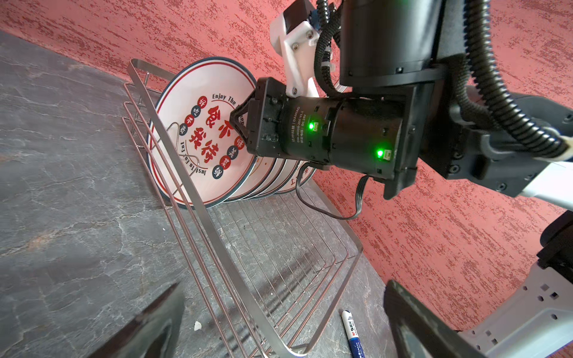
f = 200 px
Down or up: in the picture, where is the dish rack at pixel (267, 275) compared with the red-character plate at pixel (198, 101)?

down

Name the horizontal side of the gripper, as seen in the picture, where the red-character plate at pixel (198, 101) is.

left

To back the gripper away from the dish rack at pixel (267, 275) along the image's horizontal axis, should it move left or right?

right

